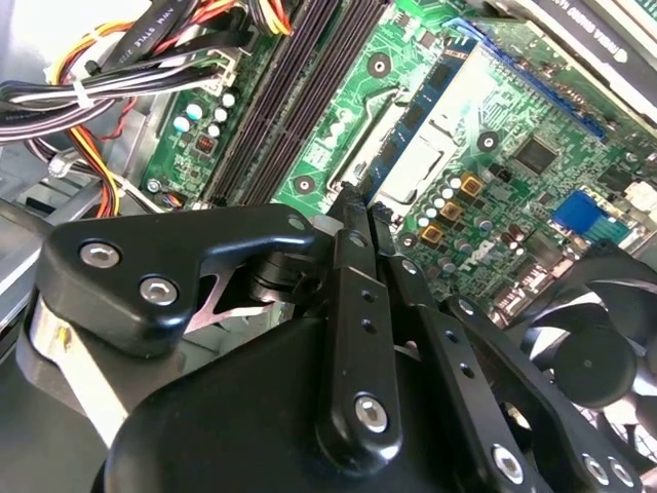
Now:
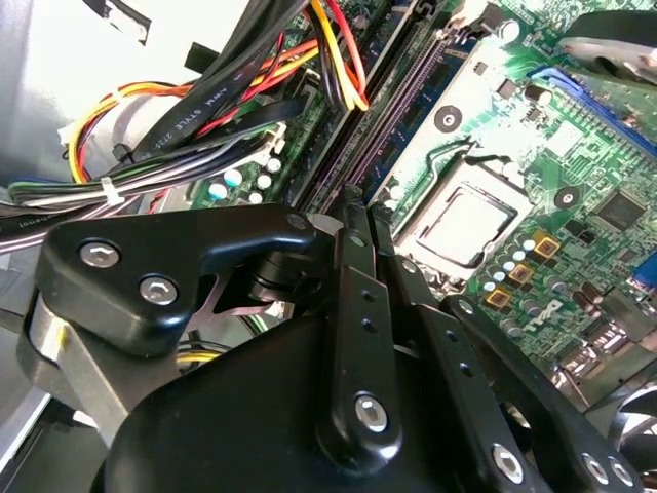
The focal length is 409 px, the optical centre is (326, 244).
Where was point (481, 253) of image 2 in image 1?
[415, 190]
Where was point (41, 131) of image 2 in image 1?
[29, 71]
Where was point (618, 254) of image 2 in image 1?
[537, 197]
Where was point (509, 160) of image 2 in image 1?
[434, 105]
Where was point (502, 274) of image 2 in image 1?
[434, 211]
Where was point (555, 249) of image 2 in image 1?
[480, 188]
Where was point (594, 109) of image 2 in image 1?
[504, 60]
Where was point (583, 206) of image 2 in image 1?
[503, 151]
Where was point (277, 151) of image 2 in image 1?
[229, 85]
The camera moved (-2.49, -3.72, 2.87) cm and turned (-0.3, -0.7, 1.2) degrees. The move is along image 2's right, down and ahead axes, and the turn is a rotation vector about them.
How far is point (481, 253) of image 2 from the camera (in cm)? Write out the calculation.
Same point in image 1: (415, 190)
Lens distortion: small
Corrected for the turn = (415, 190) rotated by (0.3, 0.7, -1.2) degrees = (419, 186)
Parallax in y = 186 − 253 = -67 px
Pixels from centre = 186 − 244 = -58 px
Depth = (focal length × move down − pixels from centre × move ahead) / parallax = (409 × (-3.72) − (-58) × 2.87) / (-67) = (-1521.48 − (-166.46)) / (-67) = -1355.02 / (-67) = 20.2 cm
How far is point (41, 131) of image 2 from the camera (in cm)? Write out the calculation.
Same point in image 1: (29, 71)
Lens distortion: small
Corrected for the turn = (29, 71) rotated by (0.3, 0.7, -1.2) degrees = (32, 76)
Parallax in y = 76 − 131 = -55 px
Pixels from centre = 76 − 244 = -168 px
Depth = (focal length × move down − pixels from centre × move ahead) / parallax = (409 × (-3.72) − (-168) × 2.87) / (-55) = (-1521.48 − (-482.16)) / (-55) = -1039.32 / (-55) = 18.9 cm
